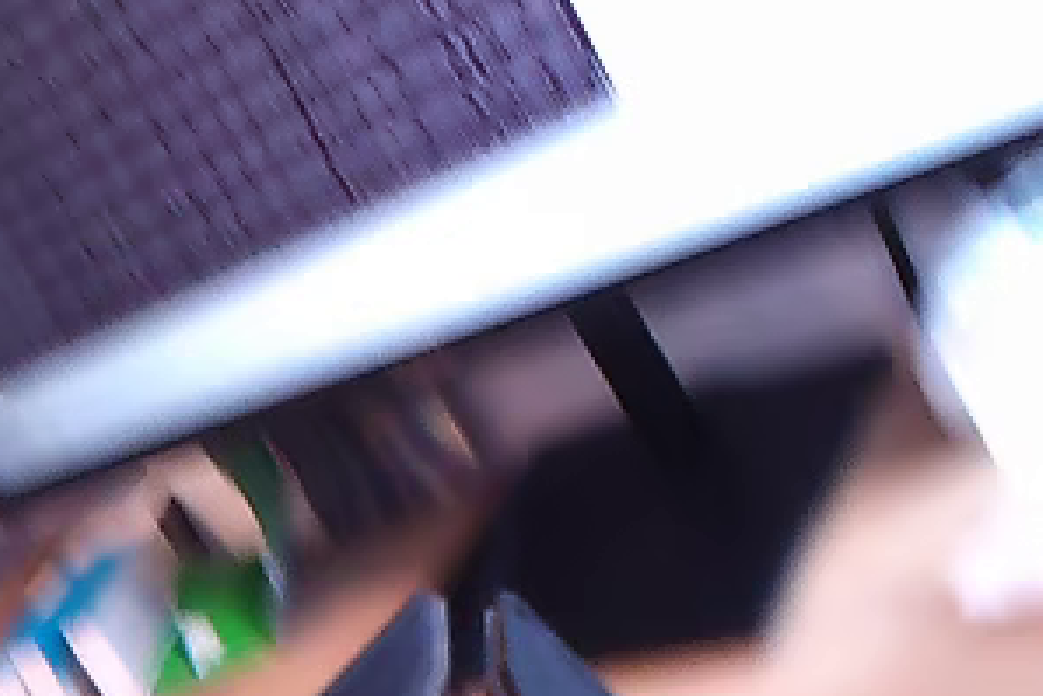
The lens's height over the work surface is 285mm.
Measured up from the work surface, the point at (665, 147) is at 156mm.
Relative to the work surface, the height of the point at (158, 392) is 140mm.
